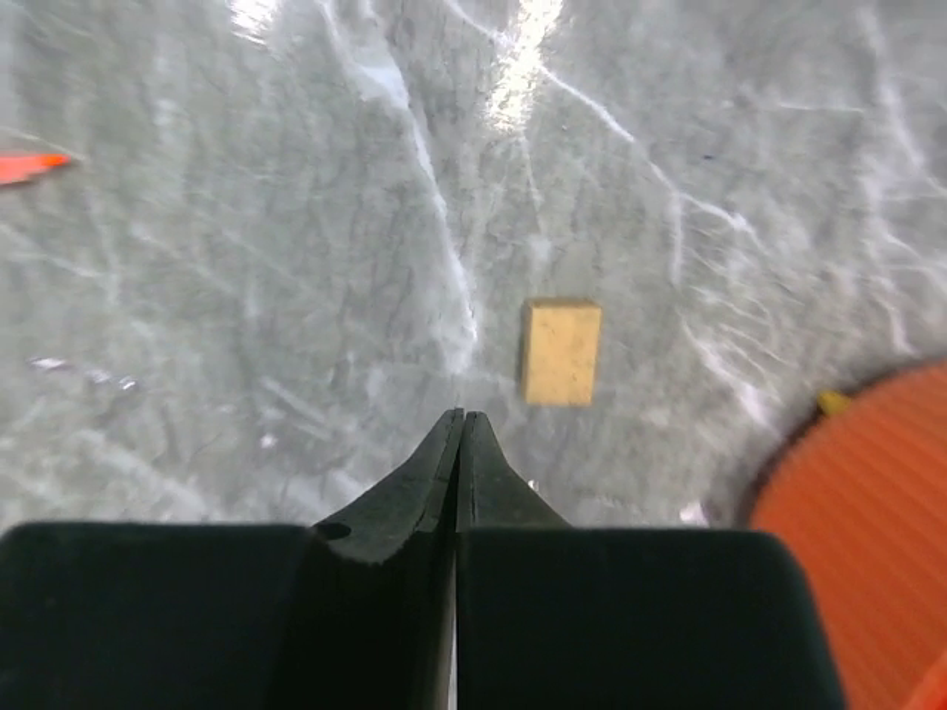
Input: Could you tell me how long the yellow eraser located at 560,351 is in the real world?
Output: 3.4 centimeters.
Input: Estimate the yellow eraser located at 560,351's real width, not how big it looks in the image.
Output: 2.4 centimeters.
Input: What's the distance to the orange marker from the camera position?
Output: 15.9 centimeters.
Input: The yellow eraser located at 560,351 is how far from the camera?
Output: 18.2 centimeters.
